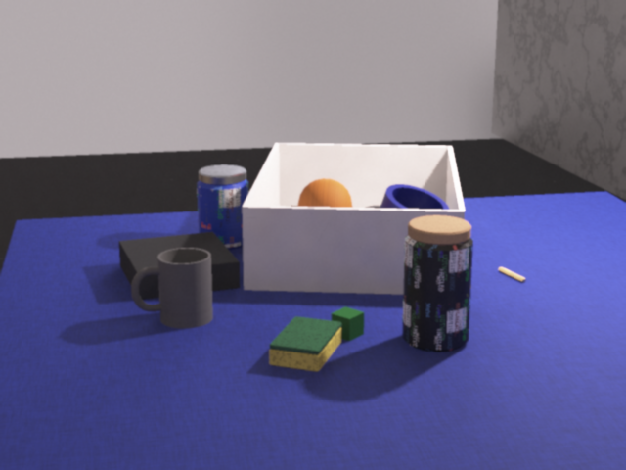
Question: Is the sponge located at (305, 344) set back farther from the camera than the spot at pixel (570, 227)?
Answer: Nope.

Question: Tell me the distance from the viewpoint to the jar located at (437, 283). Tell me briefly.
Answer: Estimated at 1.25 m.

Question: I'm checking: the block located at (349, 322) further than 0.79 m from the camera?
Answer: Yep.

